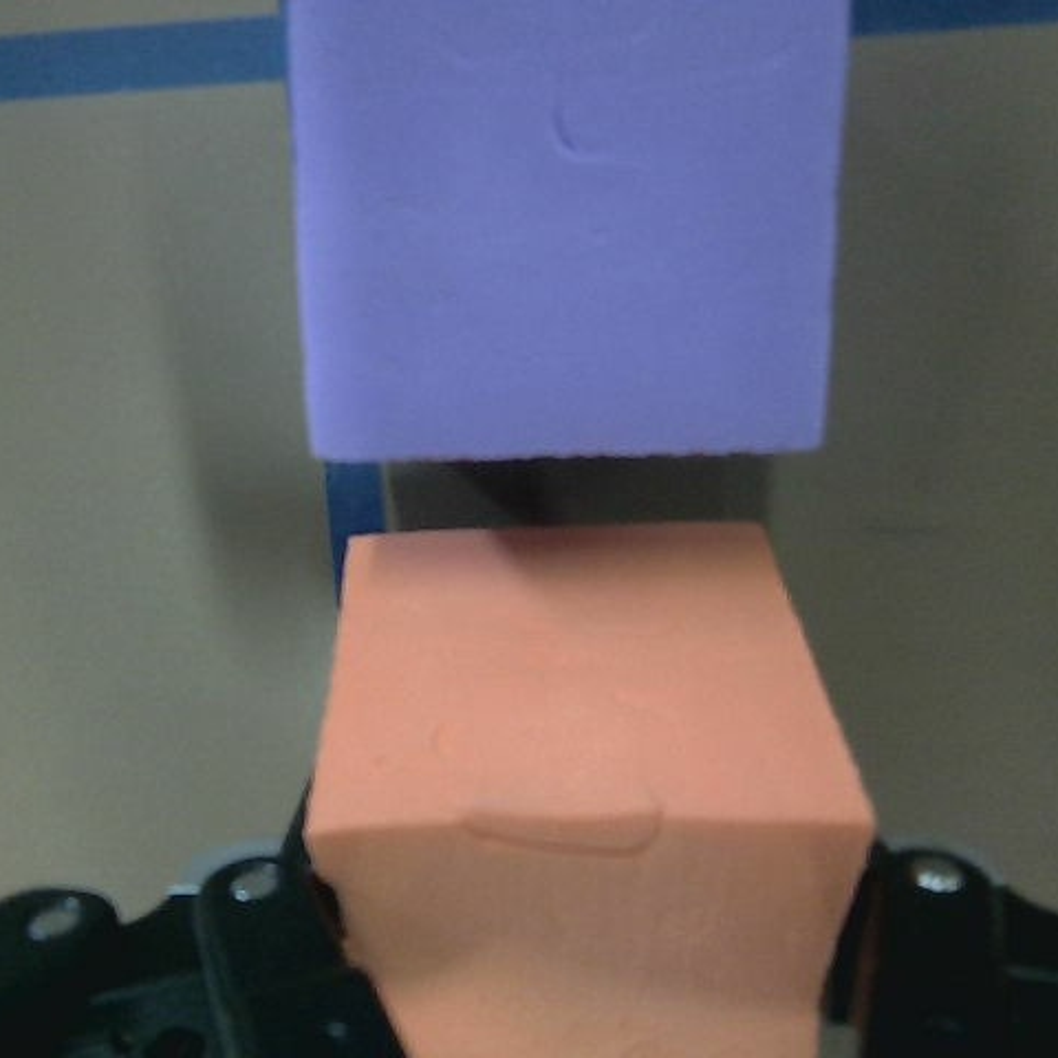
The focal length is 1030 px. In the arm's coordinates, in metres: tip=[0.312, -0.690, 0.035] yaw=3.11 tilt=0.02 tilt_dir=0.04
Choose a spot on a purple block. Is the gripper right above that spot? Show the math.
Purple block: pixel (576, 219)
Spot straight below the gripper: (566, 775)
Gap right in the picture ≈ 0.000 m
Gap up in the picture ≈ 0.080 m
Picture right, in the arm's axes = (cos(yaw), sin(yaw)) = (cos(3.11), sin(3.11)) = (-1.000, 0.032)
Picture up, in the arm's axes = (-sin(yaw), cos(yaw)) = (-0.032, -1.000)
Move = gap right × picture right + gap up × picture up = 0.000 × (-1.000, 0.032) + 0.080 × (-0.032, -1.000) = (-0.003, -0.080) m
Goal = tip + move = (0.312, -0.690) + (-0.003, -0.080) = (0.309, -0.770) m
Distance to move = √((-0.003)² + (-0.080)²) = 0.080 m
Lined up (within 0.02 m)? 0.080 ≥ 0.02, so no
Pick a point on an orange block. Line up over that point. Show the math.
Orange block: pixel (585, 750)
Spot straight below the gripper: (566, 775)
Gap right in the picture ≈ 0.001 m
Gap up in the picture ≈ 0.021 m
Picture right, in the arm's axes = (cos(yaw), sin(yaw)) = (cos(3.11), sin(3.11)) = (-1.000, 0.032)
Picture up, in the arm's axes = (-sin(yaw), cos(yaw)) = (-0.032, -1.000)
Move = gap right × picture right + gap up × picture up = 0.001 × (-1.000, 0.032) + 0.021 × (-0.032, -1.000) = (-0.002, -0.021) m
Goal = tip + move = (0.312, -0.690) + (-0.002, -0.021) = (0.310, -0.711) m
Distance to move = √((-0.002)² + (-0.021)²) = 0.021 m
Already lined up (within 0.02 m)? 0.021 ≥ 0.02, so no
